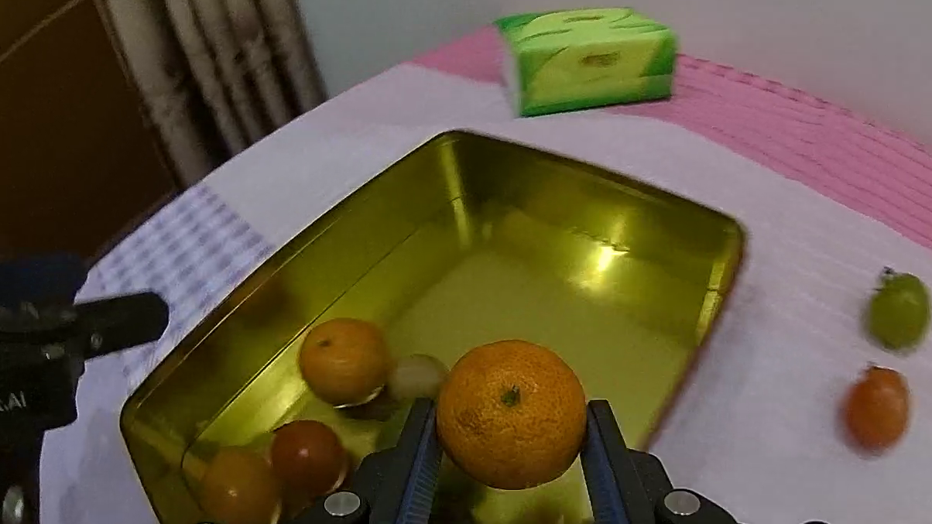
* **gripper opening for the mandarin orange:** 3.5cm.
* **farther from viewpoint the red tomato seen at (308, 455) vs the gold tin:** The gold tin.
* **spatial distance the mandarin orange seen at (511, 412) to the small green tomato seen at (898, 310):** 19.2cm.
